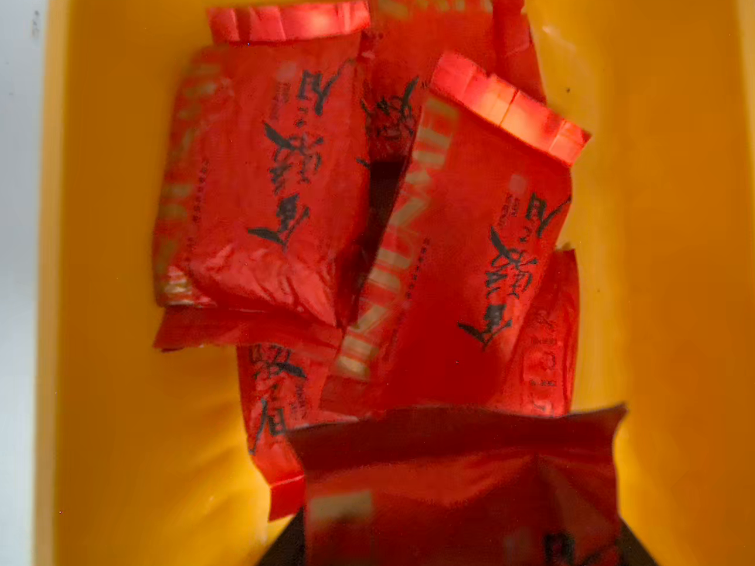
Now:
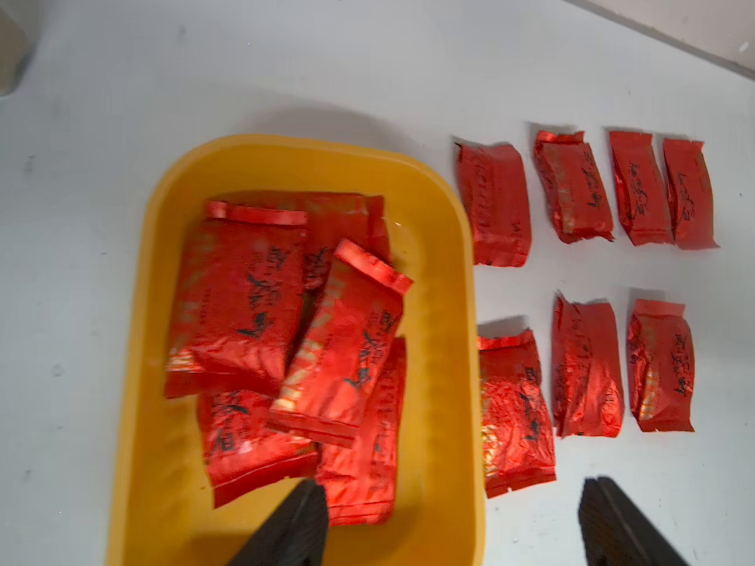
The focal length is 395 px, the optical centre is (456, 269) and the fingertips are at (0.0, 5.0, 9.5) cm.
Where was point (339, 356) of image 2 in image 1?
[445, 282]
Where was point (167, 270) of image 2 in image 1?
[137, 128]
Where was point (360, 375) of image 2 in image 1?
[489, 318]
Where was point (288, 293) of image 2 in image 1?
[337, 158]
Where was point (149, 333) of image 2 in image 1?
[84, 235]
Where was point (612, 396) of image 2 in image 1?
out of view
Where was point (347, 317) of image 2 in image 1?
[458, 207]
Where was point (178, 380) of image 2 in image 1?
[177, 321]
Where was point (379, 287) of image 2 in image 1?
[520, 148]
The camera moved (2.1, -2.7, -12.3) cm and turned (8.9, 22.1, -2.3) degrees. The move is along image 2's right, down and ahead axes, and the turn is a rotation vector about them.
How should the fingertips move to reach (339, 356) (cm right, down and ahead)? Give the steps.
Match in image 1: (445, 282)
Lens distortion: small
With the camera's turn undone = (445, 282) rotated by (-8.9, -22.1, 2.3) degrees = (279, 345)
Parallax in x = 279 − 339 = -60 px
Pixels from centre = 279 − 456 = -177 px
Depth = (focal length × move right − pixels from centre × move ahead) / parallax = (395 × 2.1 − (-177) × (-12.3)) / (-60) = (829.5 − 2177.1) / (-60) = -1347.6 / (-60) = 22.5 cm
Right of the camera ≈ -6.7 cm
Down from the camera ≈ 4.6 cm
Offset = (right, down, depth) − fingertips = (-6.7, 4.6, 22.5) − (0.0, 5.0, 9.5) = (-6.7, -0.4, 13.0) cm
If I closed now, would that point be between the fingertips? no
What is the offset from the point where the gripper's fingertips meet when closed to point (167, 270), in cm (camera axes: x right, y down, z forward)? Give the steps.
Match in image 1: (137, 128)
Lens distortion: small
With the camera's turn undone = (137, 128) rotated by (-8.9, -22.1, 2.3) degrees = (-204, 113)
Parallax in x = -204 − 167 = -371 px
Pixels from centre = -204 − 456 = -660 px
Depth = (focal length × move right − pixels from centre × move ahead) / parallax = (395 × 2.1 − (-660) × (-12.3)) / (-371) = (829.5 − 8118) / (-371) = -7288.5 / (-371) = 19.6 cm
Right of the camera = (x − centre x) × depth / focal length = (167 − 456) × 19.6 / 395 = -14.3 cm
Down from the camera = (y − centre y) × depth / focal length = (270 − 269) × 19.6 / 395 = 0.0 cm
Offset = (right, down, depth) − fingertips = (-14.3, 0.0, 19.6) − (0.0, 5.0, 9.5) = (-14.3, -5.0, 10.1) cm
If I closed now, would that point be between the fingertips? no
